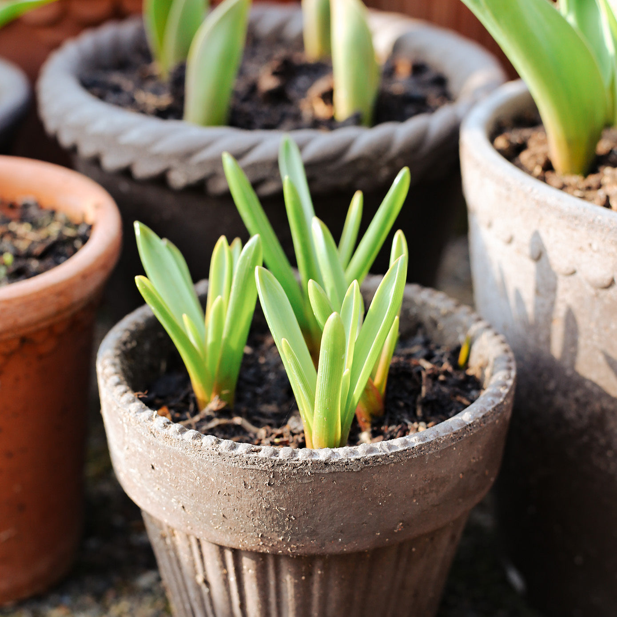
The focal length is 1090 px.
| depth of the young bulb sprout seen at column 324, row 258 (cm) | 35.4 |
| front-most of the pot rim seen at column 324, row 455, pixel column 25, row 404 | pot rim seen at column 324, row 455 |
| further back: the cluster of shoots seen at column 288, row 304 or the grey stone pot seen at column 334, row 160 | grey stone pot |
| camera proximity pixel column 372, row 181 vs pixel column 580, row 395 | pixel column 580, row 395 |
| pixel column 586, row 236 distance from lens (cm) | 35.6 |
